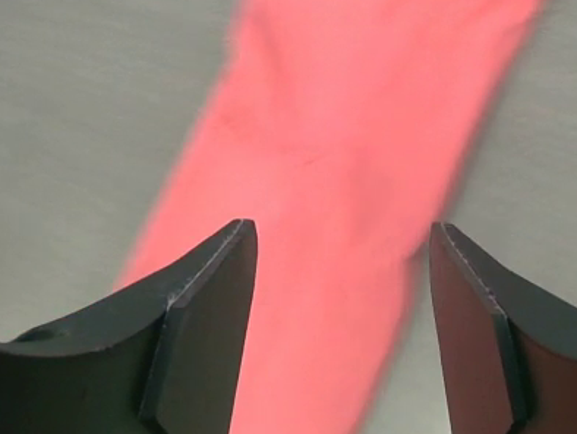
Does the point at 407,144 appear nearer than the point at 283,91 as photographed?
Yes

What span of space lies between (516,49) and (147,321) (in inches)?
15.47

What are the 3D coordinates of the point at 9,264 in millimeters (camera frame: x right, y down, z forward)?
(-246, 41, 540)

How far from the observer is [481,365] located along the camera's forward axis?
3.59 inches

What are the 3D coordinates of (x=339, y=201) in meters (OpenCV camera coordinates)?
(0.038, -0.012, 0.422)

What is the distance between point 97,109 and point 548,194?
0.40 metres

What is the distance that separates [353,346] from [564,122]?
0.21 metres

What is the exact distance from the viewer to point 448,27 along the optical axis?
41.9 cm

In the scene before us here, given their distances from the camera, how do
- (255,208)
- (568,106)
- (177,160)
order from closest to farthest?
(568,106) < (255,208) < (177,160)

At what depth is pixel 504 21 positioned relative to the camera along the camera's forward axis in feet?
1.30

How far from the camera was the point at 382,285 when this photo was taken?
38.3cm

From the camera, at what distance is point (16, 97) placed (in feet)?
1.92

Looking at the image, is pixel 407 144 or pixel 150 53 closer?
pixel 407 144

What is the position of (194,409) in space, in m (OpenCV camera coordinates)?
(-0.015, 0.031, 0.099)

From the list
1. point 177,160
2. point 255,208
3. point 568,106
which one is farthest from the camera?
point 177,160

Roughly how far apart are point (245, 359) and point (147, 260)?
12.6 cm

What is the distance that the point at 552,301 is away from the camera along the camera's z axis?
0.295 ft

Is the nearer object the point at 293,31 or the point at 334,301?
the point at 334,301

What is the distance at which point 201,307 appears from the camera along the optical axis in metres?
0.10

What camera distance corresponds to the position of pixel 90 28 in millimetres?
568

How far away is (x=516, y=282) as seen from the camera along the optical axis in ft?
0.32

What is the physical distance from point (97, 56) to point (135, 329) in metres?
0.53

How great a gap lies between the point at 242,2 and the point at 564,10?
273 mm
